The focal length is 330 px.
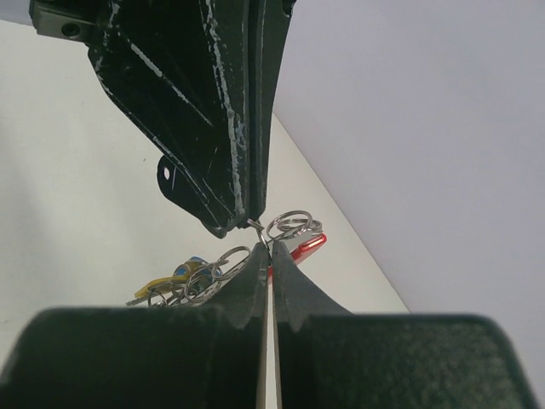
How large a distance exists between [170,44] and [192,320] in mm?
116

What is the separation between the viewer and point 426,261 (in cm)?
71.1

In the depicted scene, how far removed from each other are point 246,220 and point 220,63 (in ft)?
0.185

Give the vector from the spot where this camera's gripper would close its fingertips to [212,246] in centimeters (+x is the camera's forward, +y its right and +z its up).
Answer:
(36.7, -9.3, -4.1)

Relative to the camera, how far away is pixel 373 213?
2.521 ft

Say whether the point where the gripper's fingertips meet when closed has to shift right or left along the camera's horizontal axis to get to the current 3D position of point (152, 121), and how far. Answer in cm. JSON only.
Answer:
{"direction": "left", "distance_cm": 4.7}

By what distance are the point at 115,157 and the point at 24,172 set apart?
0.397 ft

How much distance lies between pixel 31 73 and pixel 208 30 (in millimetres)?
547

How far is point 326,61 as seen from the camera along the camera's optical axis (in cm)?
77.4

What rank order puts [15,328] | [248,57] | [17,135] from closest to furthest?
[248,57] → [15,328] → [17,135]

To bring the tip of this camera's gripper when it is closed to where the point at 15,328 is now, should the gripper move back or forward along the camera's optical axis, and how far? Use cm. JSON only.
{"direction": "forward", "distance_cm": 16.8}

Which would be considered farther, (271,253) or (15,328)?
(15,328)

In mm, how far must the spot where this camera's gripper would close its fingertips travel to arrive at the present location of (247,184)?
38

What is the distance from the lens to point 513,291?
2.021 feet

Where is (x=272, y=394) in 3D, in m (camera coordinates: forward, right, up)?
(0.433, -0.002, -0.243)

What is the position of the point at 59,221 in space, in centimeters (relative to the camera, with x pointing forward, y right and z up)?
(39.7, -25.9, -1.6)

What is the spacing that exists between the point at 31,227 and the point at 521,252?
76.2 cm

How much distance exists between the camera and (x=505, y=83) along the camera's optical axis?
569 mm

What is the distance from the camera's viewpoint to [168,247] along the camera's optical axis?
0.467 metres

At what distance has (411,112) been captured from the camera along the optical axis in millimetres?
676

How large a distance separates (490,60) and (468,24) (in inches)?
3.06

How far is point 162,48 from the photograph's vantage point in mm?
121

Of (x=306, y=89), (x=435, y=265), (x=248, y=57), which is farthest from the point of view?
(x=306, y=89)

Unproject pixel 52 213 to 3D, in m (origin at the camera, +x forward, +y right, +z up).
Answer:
(0.398, -0.268, -0.006)

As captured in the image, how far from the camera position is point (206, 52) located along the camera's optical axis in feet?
0.365

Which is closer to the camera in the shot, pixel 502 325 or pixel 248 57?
pixel 248 57

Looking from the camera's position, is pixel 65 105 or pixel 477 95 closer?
pixel 65 105
